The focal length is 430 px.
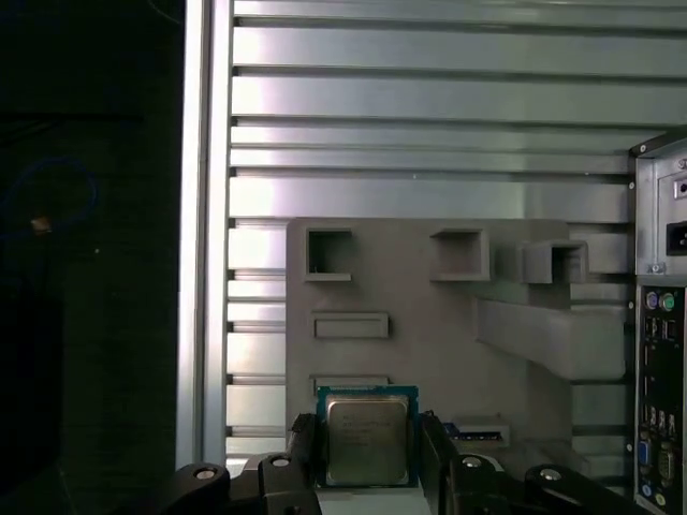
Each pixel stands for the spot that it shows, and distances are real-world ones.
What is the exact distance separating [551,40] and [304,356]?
1.042ft

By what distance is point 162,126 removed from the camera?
1.155 meters

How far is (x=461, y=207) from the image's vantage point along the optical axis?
331mm

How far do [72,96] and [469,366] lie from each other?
1.283m

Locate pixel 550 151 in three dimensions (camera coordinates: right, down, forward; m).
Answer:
(0.164, -0.088, 0.335)

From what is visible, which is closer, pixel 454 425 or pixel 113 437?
pixel 454 425

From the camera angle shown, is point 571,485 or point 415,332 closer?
point 571,485

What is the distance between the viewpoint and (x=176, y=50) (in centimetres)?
115.2

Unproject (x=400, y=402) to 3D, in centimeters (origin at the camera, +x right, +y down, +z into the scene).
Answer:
(2.0, 5.0, 15.1)

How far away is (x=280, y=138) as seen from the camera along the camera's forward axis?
0.330 meters

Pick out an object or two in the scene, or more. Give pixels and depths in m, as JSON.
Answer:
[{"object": "grey fixture tray", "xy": [429, 343], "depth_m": 0.320}, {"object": "cpu", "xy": [367, 435], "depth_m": 0.150}]

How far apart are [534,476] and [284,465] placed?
0.211 feet

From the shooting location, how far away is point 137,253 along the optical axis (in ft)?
3.780

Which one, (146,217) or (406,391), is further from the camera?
(146,217)

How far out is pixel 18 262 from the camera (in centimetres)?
113.6

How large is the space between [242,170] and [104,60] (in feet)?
3.621

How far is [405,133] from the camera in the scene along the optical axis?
0.332 m

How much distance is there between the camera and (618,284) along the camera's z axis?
1.093ft
